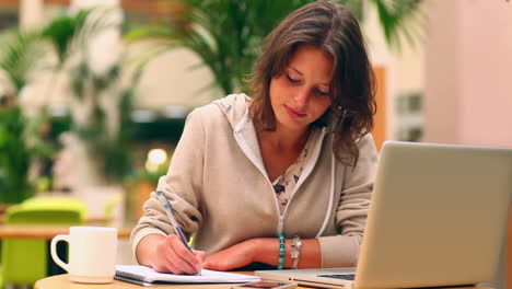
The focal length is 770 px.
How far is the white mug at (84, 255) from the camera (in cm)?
147.3
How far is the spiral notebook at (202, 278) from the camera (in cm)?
156.1
